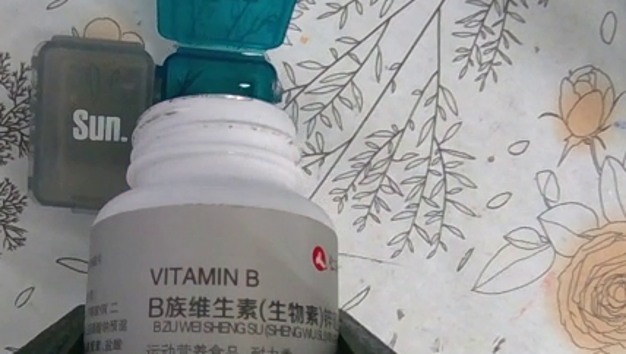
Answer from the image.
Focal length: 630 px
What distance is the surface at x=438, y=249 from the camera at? It's about 0.185 meters away.
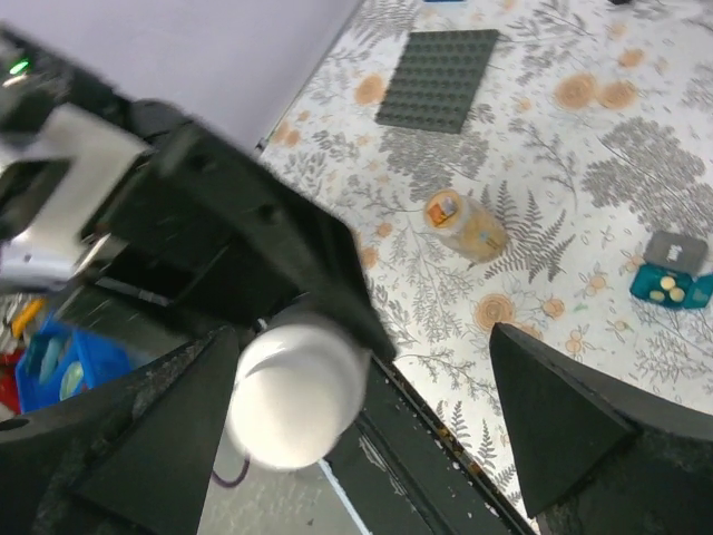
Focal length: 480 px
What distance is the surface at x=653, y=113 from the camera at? It's about 0.430 meters away.
